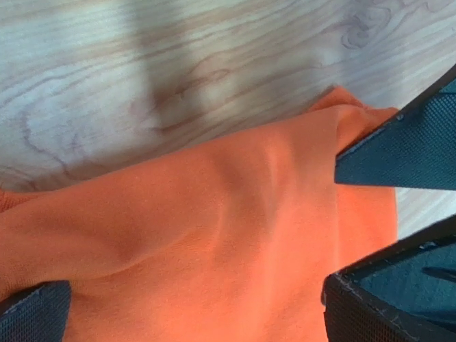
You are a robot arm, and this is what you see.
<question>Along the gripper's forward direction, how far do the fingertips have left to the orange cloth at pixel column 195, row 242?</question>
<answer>0.9 inches</answer>
